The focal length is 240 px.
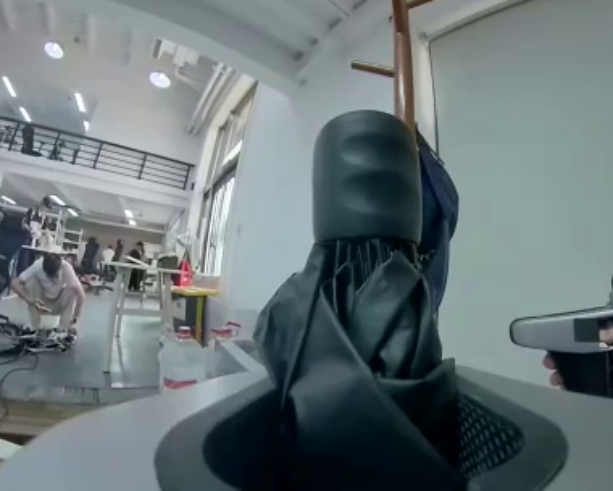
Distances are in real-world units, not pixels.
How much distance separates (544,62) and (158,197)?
7.16 m

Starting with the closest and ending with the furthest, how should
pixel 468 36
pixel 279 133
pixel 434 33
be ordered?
pixel 468 36 → pixel 434 33 → pixel 279 133

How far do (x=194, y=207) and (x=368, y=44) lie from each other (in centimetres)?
495.5

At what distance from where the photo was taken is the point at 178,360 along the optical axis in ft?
4.13

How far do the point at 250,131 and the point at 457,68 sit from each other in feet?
8.47

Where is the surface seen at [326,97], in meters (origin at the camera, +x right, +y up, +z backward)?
(0.115, 1.146, -1.739)

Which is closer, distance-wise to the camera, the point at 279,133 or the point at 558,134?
the point at 558,134

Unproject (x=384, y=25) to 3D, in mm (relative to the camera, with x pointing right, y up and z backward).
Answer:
(477, 1625, -1366)

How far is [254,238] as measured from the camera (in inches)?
91.66

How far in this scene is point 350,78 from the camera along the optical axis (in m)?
1.54

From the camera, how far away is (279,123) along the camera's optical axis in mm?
2360

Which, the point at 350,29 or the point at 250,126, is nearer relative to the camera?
the point at 350,29

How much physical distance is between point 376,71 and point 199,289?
3051mm

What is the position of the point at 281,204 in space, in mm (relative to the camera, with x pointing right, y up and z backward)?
(-204, 328, -1975)

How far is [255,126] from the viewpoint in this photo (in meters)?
2.94

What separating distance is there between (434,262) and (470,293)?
0.85 m

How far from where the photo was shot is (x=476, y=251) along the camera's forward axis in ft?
3.01

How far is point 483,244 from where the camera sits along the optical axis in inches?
35.37

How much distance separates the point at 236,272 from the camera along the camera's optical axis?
8.507 ft

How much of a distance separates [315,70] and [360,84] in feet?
2.65

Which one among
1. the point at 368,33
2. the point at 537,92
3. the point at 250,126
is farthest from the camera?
the point at 250,126

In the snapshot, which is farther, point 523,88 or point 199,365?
point 199,365

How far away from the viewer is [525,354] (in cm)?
65.9
